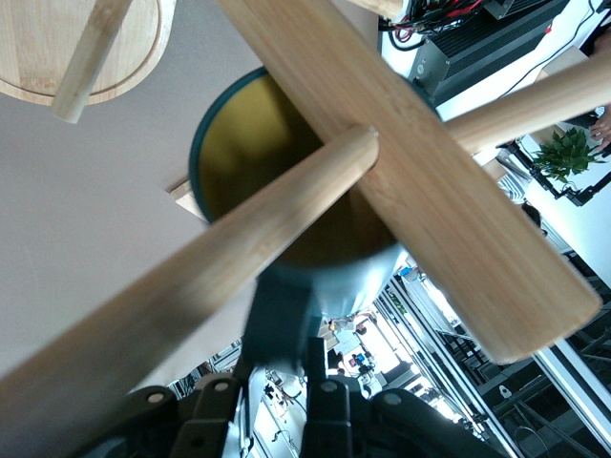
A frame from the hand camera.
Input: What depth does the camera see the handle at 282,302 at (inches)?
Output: Roughly 5 inches.
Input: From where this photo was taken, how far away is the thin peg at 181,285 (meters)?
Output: Approximately 0.07 meters.
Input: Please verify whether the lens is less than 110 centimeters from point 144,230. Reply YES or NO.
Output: YES
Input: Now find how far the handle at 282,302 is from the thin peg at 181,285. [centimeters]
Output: Straight line: 7 centimeters.
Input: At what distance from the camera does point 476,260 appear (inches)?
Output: Close to 3 inches.
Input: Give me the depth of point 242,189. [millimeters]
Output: It's roughly 134 millimeters from the lens.
